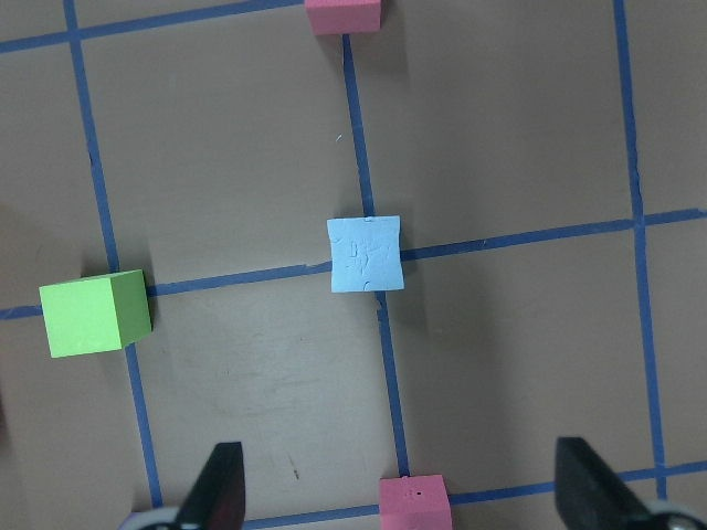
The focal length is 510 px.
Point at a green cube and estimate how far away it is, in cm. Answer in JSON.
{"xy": [99, 314], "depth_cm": 42.8}
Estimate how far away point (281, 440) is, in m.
0.49
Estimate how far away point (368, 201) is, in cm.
46.8
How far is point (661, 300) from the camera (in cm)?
46.8
